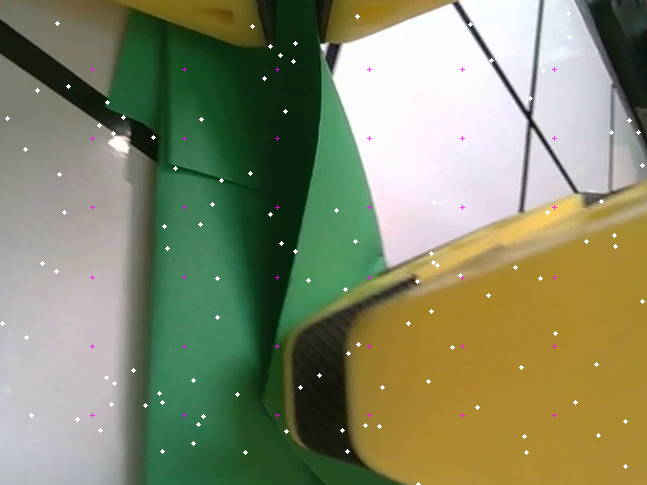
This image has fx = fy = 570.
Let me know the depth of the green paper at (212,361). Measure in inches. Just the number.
3.3

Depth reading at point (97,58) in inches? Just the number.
3.1

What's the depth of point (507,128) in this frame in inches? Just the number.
7.5

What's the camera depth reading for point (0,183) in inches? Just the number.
2.7

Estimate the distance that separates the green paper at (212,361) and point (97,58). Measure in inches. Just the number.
1.8

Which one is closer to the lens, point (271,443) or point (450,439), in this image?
point (450,439)

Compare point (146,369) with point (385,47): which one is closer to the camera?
point (146,369)

